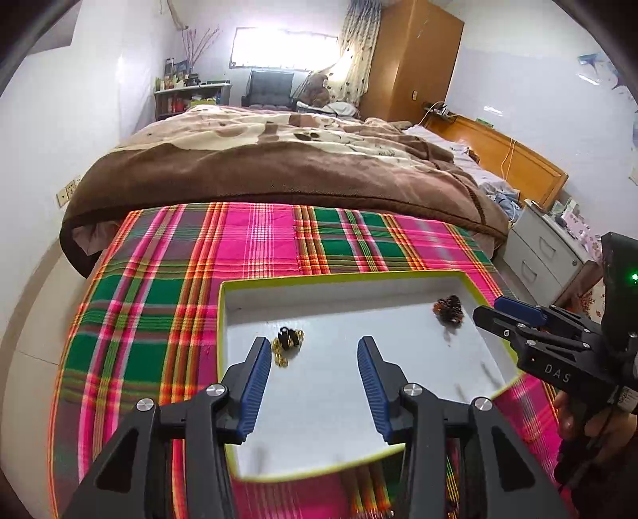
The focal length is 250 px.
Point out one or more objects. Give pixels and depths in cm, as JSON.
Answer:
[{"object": "white tray", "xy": [398, 295], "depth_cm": 25.5}]

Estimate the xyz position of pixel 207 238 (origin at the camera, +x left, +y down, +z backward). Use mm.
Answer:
(133, -50, -277)

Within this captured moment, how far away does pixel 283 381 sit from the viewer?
174mm

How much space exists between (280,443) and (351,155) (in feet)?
2.94

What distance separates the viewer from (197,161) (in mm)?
558

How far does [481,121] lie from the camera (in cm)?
126.0

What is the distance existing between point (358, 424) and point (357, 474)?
0.04 m

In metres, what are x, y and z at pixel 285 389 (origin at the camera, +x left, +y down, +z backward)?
(0.023, 0.082, -0.169)

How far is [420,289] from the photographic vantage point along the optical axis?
0.854 ft

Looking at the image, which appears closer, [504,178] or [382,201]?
[382,201]

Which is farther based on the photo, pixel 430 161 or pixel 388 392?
pixel 430 161

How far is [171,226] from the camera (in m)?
0.28

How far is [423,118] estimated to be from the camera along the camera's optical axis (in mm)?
1740

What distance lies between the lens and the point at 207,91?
1719 mm

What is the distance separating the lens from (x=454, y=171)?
1.03 m

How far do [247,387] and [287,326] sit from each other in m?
0.13

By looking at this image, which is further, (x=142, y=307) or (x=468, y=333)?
(x=468, y=333)

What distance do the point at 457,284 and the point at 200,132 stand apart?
0.84 metres
